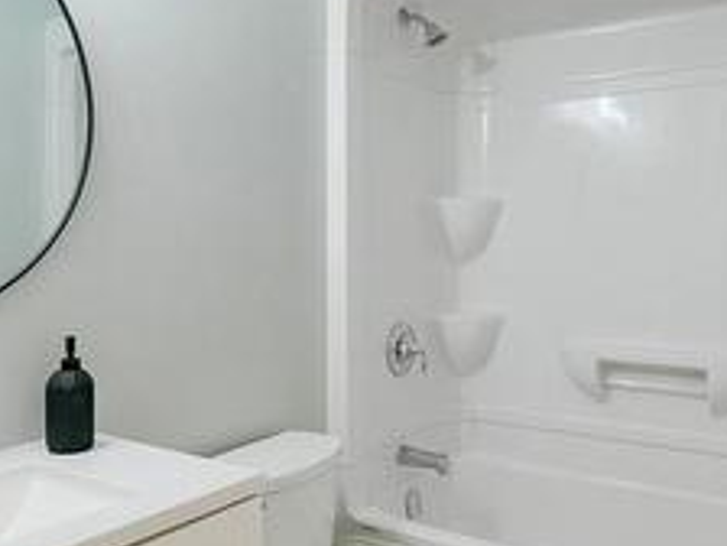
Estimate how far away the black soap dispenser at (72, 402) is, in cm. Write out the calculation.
Opposite edges: (69, 334), (69, 454)
Actual size ≈ 21.6 cm
Size in the image = 454 - 334 = 120 px
Focal length ≈ 750 px
Depth = focal length * actual size / size in the image = 750 * 21.6 / 120 = 135.0 cm
